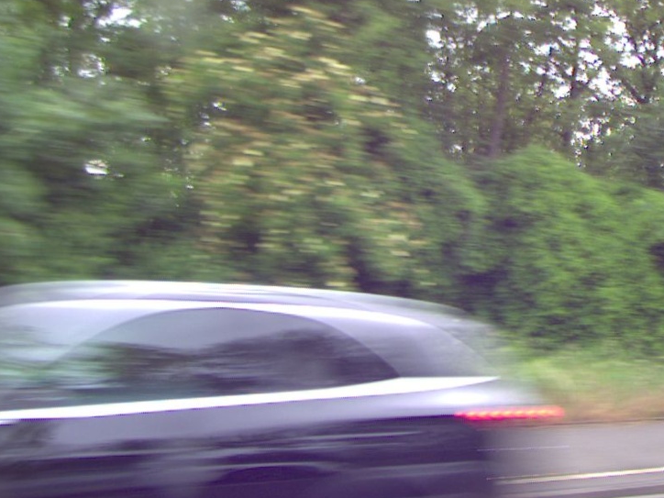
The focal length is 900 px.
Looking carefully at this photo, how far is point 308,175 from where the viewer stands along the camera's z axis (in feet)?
45.4

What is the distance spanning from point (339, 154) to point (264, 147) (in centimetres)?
117

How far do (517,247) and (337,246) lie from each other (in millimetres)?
4485

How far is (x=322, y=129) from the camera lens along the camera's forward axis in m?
14.3

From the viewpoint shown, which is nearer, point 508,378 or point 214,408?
point 214,408

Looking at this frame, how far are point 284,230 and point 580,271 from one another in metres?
6.28

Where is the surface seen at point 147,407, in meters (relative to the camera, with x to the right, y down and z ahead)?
(-0.76, 0.64, 3.86)

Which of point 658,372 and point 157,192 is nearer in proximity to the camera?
point 658,372

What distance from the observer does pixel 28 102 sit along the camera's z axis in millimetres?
13678

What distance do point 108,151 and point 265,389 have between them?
1026 cm

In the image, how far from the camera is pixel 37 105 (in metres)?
11.7

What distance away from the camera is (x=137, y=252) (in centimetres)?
1363

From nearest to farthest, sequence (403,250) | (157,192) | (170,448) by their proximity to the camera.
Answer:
1. (170,448)
2. (157,192)
3. (403,250)

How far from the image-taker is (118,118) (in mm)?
12240

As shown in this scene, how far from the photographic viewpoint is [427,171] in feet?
52.2

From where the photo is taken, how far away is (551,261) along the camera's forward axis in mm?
16682

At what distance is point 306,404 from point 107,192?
1038 centimetres

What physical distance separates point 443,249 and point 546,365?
464 inches

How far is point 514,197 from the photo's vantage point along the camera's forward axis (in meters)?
17.4

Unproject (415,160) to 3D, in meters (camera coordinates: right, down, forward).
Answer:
(1.49, -1.47, 15.83)

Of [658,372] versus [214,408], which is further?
[658,372]

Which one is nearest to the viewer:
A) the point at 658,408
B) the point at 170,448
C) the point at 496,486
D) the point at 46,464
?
the point at 46,464

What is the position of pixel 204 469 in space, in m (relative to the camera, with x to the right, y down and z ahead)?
(-0.53, 0.90, 3.88)
